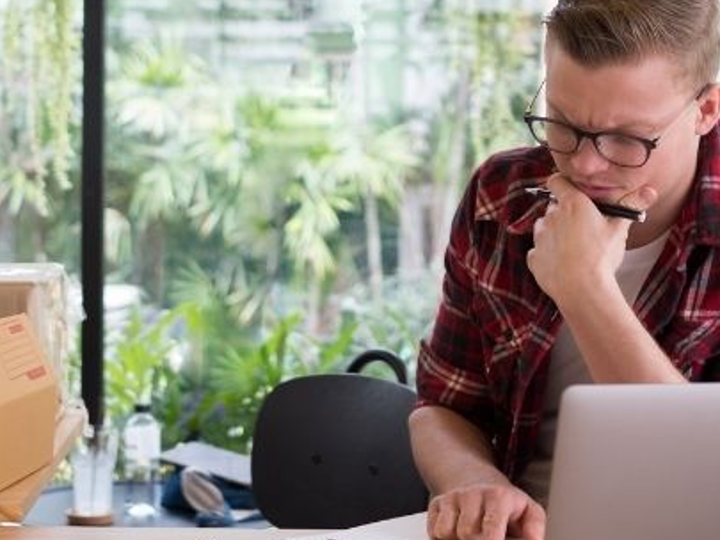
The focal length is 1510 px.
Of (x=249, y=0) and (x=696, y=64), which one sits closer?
(x=696, y=64)

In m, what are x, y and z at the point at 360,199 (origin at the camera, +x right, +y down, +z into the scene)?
(0.00, -0.17, 3.66)

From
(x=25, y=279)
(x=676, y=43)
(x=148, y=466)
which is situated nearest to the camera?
(x=676, y=43)

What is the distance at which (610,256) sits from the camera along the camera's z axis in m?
1.92

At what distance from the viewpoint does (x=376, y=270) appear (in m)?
3.67

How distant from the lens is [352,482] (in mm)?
2569

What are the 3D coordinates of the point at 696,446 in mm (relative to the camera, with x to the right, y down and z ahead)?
(280, 147, 1289)

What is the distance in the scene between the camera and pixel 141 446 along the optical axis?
11.5 ft

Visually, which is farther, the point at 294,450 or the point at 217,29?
the point at 217,29

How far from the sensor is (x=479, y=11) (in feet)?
11.9

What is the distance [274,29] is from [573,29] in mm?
1854

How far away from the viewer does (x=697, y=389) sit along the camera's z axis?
50.6 inches

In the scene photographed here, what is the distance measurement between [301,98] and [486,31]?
1.56 feet

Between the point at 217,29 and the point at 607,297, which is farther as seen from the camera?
the point at 217,29

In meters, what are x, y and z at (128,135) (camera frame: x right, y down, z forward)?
(-0.56, -0.32, 3.61)

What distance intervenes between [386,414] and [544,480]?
55cm

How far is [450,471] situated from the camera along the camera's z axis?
6.53 ft

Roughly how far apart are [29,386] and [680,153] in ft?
3.03

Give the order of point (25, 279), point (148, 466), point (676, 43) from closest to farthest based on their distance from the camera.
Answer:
point (676, 43)
point (25, 279)
point (148, 466)

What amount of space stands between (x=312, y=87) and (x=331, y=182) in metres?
0.23

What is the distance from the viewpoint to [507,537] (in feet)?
5.59

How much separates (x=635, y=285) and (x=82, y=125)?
1.84m

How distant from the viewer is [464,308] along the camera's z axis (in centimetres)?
219
